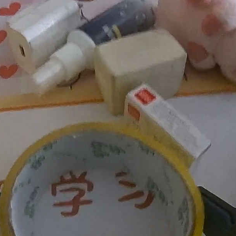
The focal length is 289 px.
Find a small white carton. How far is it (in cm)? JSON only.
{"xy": [164, 120], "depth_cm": 15.4}
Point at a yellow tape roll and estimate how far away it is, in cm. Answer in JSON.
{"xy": [101, 190], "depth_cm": 16.4}
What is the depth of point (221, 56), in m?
0.18
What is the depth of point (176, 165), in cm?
12.3
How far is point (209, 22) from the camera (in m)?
0.17
